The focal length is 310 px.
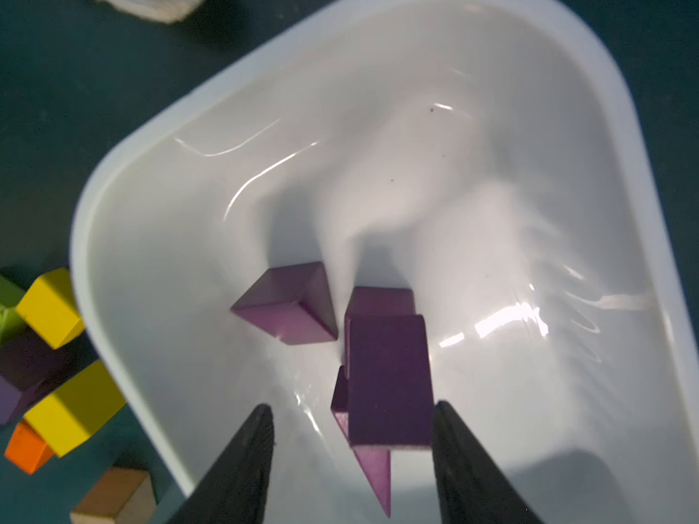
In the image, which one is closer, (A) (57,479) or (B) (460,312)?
(B) (460,312)

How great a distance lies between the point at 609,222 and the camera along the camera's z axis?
8.3cm

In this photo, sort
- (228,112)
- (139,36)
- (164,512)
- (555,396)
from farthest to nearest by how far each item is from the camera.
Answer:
(164,512) > (555,396) > (139,36) > (228,112)

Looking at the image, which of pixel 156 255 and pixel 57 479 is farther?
pixel 57 479

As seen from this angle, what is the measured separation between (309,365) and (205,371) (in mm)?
52

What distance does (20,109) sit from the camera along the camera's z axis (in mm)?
151

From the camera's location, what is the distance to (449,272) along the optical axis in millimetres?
144

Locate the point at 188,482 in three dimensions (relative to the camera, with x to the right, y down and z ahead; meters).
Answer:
(-0.058, 0.074, 0.116)

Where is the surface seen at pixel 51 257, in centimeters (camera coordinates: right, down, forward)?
(-16.8, -0.3, 17.4)

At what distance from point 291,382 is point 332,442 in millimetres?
40

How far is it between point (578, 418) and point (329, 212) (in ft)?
0.493

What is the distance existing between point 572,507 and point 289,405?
0.469ft

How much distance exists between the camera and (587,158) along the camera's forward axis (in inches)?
3.13

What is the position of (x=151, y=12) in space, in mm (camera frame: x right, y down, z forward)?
(-75, -88, 113)

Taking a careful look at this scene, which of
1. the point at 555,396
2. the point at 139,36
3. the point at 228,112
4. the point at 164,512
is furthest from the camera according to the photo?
the point at 164,512

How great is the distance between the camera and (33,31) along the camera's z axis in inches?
5.49

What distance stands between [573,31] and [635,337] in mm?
81

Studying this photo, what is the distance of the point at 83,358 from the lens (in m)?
0.192

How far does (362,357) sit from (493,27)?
100 mm

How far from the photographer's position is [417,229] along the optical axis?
5.53 inches

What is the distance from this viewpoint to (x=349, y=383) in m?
0.115

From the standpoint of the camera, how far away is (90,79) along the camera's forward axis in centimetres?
14.2

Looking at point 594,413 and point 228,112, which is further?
point 594,413
